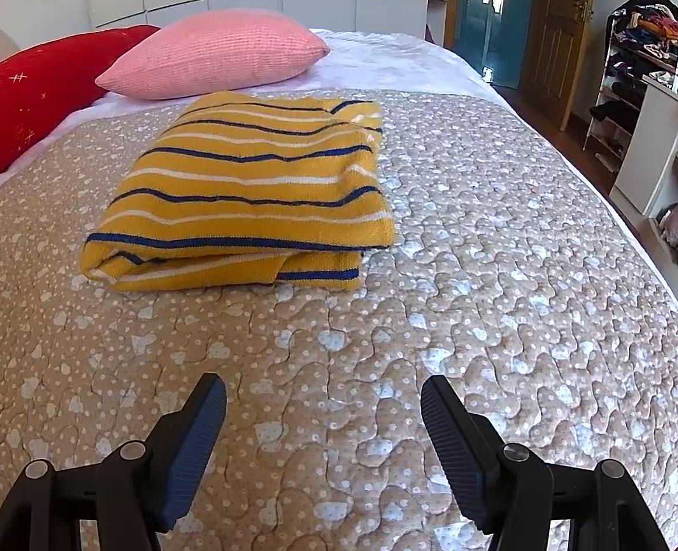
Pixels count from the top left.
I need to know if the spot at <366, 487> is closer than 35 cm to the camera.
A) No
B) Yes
B
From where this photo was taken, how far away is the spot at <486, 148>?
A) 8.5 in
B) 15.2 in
B
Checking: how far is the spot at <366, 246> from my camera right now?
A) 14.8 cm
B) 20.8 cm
B
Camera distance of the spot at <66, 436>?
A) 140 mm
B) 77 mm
A
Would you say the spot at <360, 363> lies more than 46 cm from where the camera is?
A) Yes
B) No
B
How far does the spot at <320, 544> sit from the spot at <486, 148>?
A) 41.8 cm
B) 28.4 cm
A
